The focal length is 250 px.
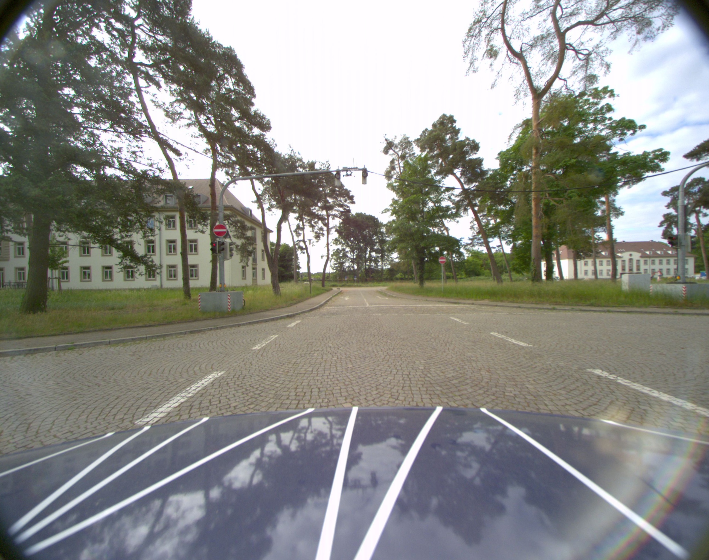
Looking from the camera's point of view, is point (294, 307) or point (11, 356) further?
point (294, 307)

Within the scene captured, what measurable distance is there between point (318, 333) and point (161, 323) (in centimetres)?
638

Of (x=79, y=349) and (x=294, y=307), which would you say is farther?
(x=294, y=307)

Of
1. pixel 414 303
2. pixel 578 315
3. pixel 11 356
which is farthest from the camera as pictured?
pixel 414 303

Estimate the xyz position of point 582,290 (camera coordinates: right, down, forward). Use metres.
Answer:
(12.52, 0.43, 13.74)

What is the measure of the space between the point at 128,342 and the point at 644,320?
18.1 meters

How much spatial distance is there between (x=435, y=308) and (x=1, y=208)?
666 inches

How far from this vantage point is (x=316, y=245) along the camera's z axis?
44574mm

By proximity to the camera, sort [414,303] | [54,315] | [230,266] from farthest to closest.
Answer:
1. [230,266]
2. [414,303]
3. [54,315]

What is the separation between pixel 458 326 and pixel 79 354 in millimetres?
11136

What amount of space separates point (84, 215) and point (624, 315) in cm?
2235

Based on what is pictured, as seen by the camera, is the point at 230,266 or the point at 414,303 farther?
the point at 230,266

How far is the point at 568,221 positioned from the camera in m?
14.3

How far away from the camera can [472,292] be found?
18.0m

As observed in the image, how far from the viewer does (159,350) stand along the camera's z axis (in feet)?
21.1

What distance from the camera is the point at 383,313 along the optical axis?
12582mm

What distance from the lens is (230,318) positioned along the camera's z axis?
35.7 ft

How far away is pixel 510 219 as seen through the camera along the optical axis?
2517cm

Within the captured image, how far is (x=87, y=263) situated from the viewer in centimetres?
3461

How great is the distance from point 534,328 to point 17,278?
59297 mm

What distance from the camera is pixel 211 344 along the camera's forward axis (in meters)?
6.96

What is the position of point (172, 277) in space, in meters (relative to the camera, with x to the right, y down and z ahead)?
(-25.56, -0.67, 34.75)

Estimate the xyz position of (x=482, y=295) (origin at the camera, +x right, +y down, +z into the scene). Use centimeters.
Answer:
(888, 87, 1750)
